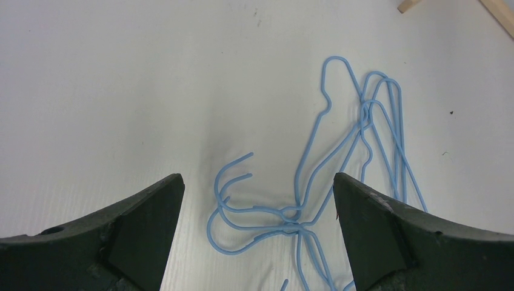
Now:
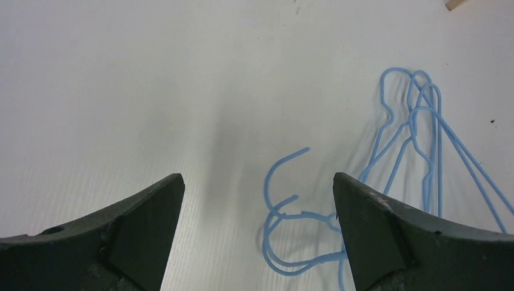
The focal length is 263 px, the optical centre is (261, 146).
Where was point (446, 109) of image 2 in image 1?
[407, 104]
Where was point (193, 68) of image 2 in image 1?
[161, 85]
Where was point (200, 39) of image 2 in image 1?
[166, 57]
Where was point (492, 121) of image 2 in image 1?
[451, 112]
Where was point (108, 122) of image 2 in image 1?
[79, 145]
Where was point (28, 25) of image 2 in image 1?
out of view
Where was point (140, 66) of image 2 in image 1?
[108, 88]
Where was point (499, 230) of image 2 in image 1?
[467, 214]
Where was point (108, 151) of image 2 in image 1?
[80, 174]
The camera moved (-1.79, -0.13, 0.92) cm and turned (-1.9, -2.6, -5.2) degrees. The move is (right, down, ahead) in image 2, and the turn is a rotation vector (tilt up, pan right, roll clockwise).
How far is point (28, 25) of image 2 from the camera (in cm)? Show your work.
In image 1: out of view, so can't triangulate
Estimated depth ≈ 27.2 cm
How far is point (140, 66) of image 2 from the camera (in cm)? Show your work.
In image 1: (108, 88)
Lens distortion: small
Without the rotation = (108, 88) rotated by (1.9, 2.6, 5.2) degrees = (128, 67)
Shift in x = 128 − 140 = -12 px
Pixels from centre = 128 − 261 = -133 px
Depth = (focal length × move right − pixels from centre × move ahead) / shift = (263 × (-1.79) − (-133) × 0.92) / (-12) = (-470.77 − (-122.36)) / (-12) = -348.41 / (-12) = 29.0 cm
